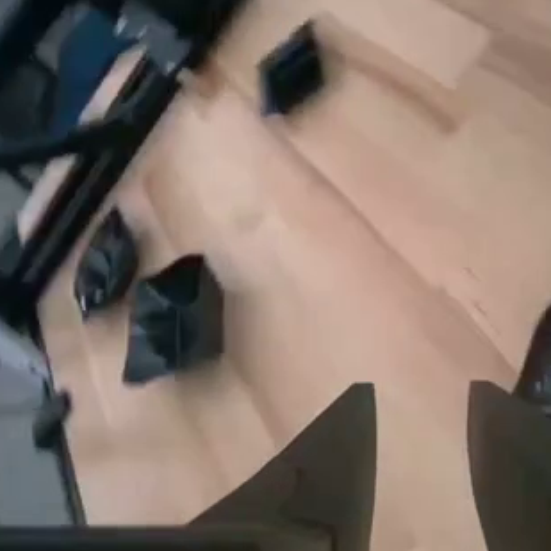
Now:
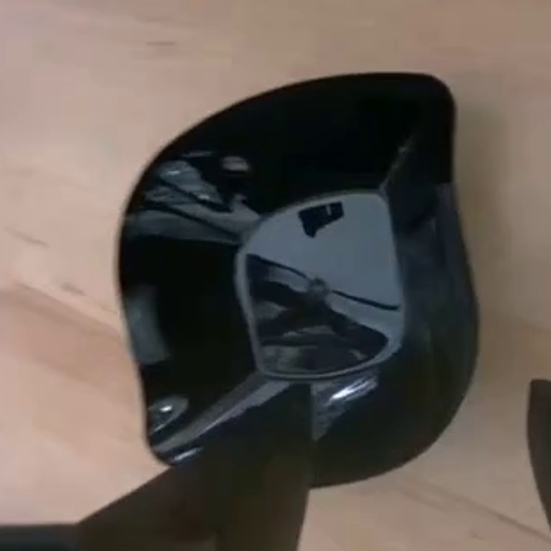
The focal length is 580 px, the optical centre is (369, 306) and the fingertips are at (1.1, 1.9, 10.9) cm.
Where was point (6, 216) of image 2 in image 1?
[458, 253]
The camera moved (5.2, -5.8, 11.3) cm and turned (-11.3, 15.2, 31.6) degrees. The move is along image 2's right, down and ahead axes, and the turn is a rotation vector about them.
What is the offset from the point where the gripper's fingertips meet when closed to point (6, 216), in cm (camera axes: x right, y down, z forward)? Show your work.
In image 1: (458, 253)
Lens distortion: small
Corrected for the turn = (458, 253) rotated by (11.3, -15.2, -31.6) degrees = (236, 140)
Disparity in x = 236 - 6 = 230 px
Pixels from centre = 236 - 369 = -133 px
Depth = (focal length * move right - pixels from centre * move ahead) / disparity = (580 * 5.2 - (-133) * 11.3) / 230 = (3016 - (-1502.9)) / 230 = 4518.9 / 230 = 19.6 cm
Right of the camera ~ -12.4 cm
Down from the camera ~ -3.1 cm
From the fingertips = (right, down, depth) - fingertips = (-12.4, -3.1, 19.6) - (1.1, 1.9, 10.9) = (-13.5, -5.0, 8.7) cm
If I closed now, would that point be between the fingertips? no
